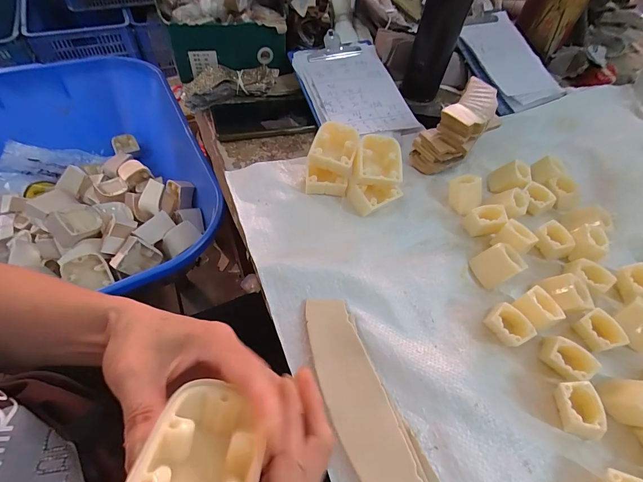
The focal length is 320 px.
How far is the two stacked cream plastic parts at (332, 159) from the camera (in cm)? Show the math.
Endpoints: (338, 122), (322, 194)
Physical size ≈ 8.9 cm
Size in the image = sqrt((338 - 322)^2 + (194 - 122)^2) = 74 px
Distance = focal length * physical size / size in the image = 320 * 8.9 / 74 = 38.5 cm
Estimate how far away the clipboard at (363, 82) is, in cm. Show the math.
Endpoints: (330, 30), (391, 131)
Physical size ≈ 18.5 cm
Size in the image = sqrt((391 - 330)^2 + (131 - 30)^2) = 118 px
Distance = focal length * physical size / size in the image = 320 * 18.5 / 118 = 50.2 cm
